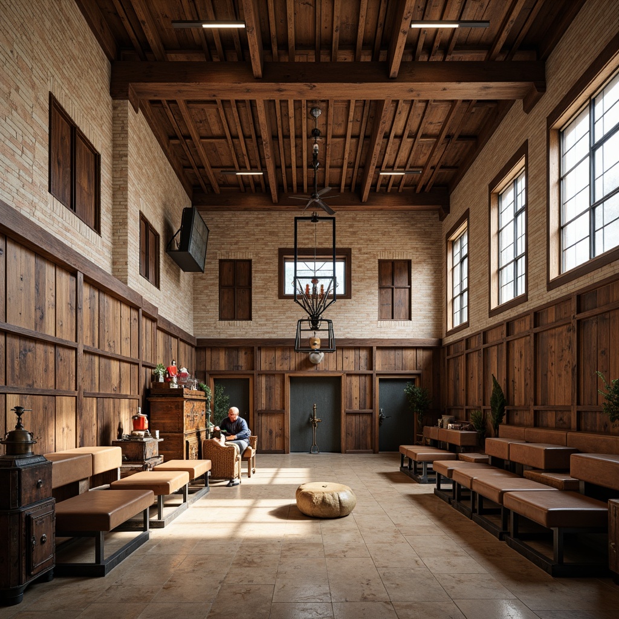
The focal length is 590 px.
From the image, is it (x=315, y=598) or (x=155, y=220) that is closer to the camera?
(x=315, y=598)

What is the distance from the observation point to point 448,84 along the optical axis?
902 centimetres

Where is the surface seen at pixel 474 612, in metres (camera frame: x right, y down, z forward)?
(1.13, 2.07, 4.02)

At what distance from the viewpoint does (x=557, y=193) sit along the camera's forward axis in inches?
324

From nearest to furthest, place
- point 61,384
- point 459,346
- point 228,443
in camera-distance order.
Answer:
point 61,384 < point 228,443 < point 459,346

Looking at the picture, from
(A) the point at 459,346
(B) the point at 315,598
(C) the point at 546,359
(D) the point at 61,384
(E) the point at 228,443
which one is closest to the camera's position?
(B) the point at 315,598

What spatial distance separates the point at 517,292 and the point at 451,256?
495cm

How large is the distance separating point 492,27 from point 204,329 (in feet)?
31.4

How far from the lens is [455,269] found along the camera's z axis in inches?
562

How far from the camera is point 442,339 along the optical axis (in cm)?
1495

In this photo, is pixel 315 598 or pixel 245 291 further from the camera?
pixel 245 291

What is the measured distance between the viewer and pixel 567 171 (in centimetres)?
808

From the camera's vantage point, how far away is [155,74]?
893 centimetres

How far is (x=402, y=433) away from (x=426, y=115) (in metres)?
7.98

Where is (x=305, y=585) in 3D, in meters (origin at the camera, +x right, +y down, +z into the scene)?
(-0.03, 2.15, 4.58)

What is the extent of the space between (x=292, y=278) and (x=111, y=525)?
10.9 m

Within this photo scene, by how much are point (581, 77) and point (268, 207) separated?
8.84m

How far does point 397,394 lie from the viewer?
15148mm

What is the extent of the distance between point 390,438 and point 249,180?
291 inches

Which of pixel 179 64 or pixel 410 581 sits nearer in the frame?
pixel 410 581

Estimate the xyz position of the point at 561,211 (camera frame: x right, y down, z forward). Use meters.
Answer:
(3.51, -1.37, 8.21)

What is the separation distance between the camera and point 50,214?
6508mm

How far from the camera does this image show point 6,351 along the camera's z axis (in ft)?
17.3
